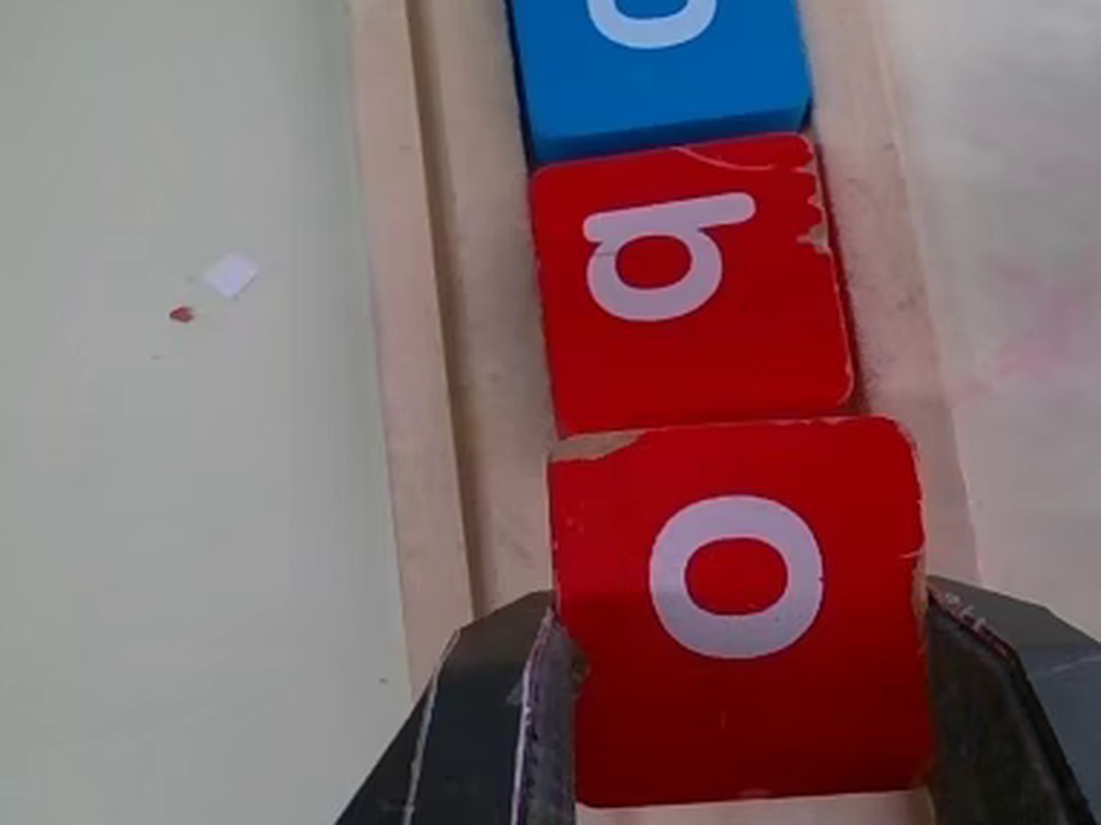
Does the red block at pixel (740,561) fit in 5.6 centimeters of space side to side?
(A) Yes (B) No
A
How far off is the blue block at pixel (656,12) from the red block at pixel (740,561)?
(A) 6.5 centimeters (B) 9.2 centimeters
A
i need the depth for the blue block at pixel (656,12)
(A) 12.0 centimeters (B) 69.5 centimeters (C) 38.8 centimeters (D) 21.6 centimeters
A
